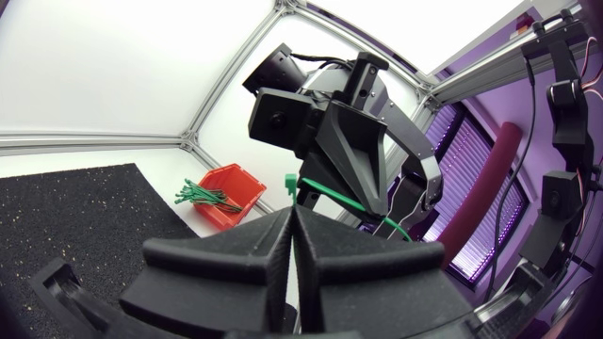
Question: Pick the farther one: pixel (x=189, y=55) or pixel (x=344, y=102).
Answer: Pixel (x=189, y=55)

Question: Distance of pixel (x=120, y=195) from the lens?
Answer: Approximately 14.3 inches

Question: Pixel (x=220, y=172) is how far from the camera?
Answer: Approximately 24.1 inches

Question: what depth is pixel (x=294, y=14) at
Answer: Approximately 30.9 inches

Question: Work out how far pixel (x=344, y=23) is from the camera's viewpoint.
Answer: Approximately 30.1 inches

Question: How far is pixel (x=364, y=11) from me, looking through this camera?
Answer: Approximately 22.1 inches

